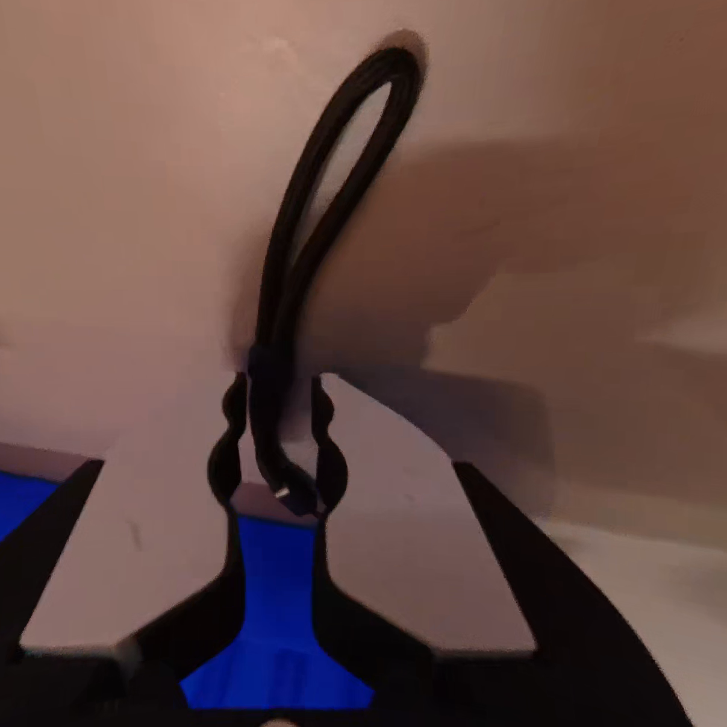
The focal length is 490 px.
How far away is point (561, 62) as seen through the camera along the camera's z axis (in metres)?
0.097

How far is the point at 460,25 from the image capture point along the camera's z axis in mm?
94

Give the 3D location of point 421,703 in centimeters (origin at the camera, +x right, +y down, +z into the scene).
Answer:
(0.6, 4.0, 5.4)

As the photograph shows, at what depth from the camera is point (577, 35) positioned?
0.095m

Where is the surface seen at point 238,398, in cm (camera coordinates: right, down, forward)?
(-3.2, 0.9, 11.8)

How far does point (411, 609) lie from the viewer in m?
0.065

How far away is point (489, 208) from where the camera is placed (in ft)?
0.369

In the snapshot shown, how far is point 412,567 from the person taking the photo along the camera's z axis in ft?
0.237

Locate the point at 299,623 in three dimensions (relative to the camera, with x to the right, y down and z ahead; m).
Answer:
(-0.023, 0.090, 0.156)

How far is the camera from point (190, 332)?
0.453 feet

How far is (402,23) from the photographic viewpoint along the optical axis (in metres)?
0.094

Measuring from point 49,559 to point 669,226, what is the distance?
0.130 m

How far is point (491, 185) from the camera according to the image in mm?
109
